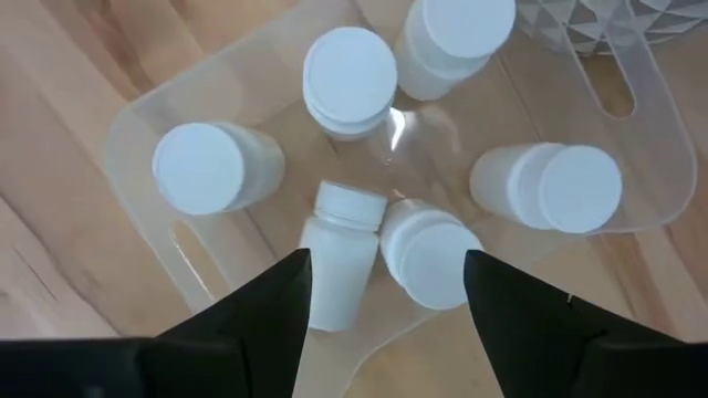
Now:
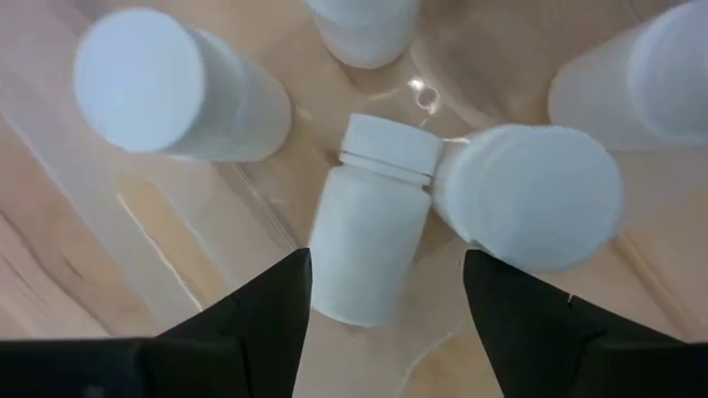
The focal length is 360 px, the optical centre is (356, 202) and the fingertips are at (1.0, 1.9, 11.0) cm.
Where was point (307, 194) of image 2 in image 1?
[291, 228]
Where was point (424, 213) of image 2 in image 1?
[374, 251]
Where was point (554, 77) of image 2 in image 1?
[478, 158]
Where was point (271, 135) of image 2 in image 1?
[271, 186]
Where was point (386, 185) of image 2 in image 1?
[347, 234]
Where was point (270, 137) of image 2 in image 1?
[270, 187]
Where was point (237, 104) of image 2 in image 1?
[259, 179]
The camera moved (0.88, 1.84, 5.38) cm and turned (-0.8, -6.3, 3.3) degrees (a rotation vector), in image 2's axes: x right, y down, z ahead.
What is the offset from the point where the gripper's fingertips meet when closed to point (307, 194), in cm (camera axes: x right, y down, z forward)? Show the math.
Match in image 1: (291, 228)
Lens distortion: small
With the camera's turn undone = (291, 228) rotated by (0.8, 6.3, -3.3) degrees = (333, 225)
Disparity in y = 225 - 194 = 31 px
Pixels from centre = 225 - 202 = 23 px
Depth = (focal length × move down - pixels from centre × move ahead) / disparity = (360 × 1.84 - 23 × 5.38) / 31 = (662.4 - 123.74) / 31 = 538.66 / 31 = 17.4 cm
Right of the camera = (x - centre x) × depth / focal length = (307 - 356) × 17.4 / 360 = -2.4 cm
Down from the camera = (y - centre y) × depth / focal length = (194 - 202) × 17.4 / 360 = -0.4 cm
Offset = (right, down, depth) - fingertips = (-2.4, -0.4, 17.4) - (1.0, 1.9, 11.0) = (-3.4, -2.3, 6.4) cm
Between the fingers? no
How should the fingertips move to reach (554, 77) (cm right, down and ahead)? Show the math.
Match in image 1: (478, 158)
Lens distortion: small
With the camera's turn undone = (478, 158) rotated by (0.8, 6.3, -3.3) degrees = (521, 142)
Disparity in y = 142 - 77 = 65 px
Pixels from centre = 142 - 202 = -60 px
Depth = (focal length × move down - pixels from centre × move ahead) / disparity = (360 × 1.84 - (-60) × 5.38) / 65 = (662.4 - (-322.8)) / 65 = 985.2 / 65 = 15.2 cm
Right of the camera = (x - centre x) × depth / focal length = (554 - 356) × 15.2 / 360 = 8.4 cm
Down from the camera = (y - centre y) × depth / focal length = (77 - 202) × 15.2 / 360 = -5.3 cm
Offset = (right, down, depth) - fingertips = (8.4, -5.3, 15.2) - (1.0, 1.9, 11.0) = (7.4, -7.2, 4.2) cm
Between the fingers? no
